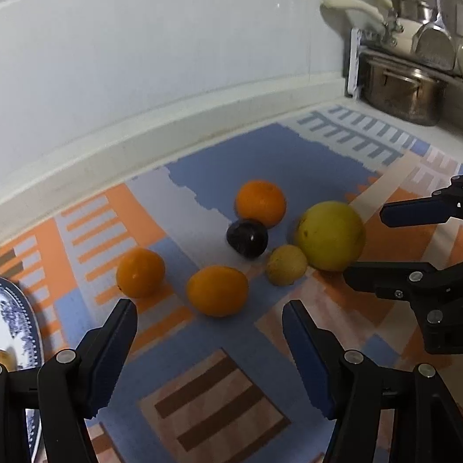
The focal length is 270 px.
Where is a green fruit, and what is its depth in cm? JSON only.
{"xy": [330, 234], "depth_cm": 15.6}
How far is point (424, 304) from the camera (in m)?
0.083
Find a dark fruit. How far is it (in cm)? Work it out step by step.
Pixel: (247, 236)
Endpoints: (231, 224), (265, 248)
Span in pixels = sqrt((265 - 231)^2 + (248 - 224)^2) = 42 px
Real span ≈ 3.0 cm
Depth = focal length * real span / span in pixels = 270 * 3.0 / 42 = 19.3 cm
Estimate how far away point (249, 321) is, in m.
0.161
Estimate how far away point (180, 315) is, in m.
0.169
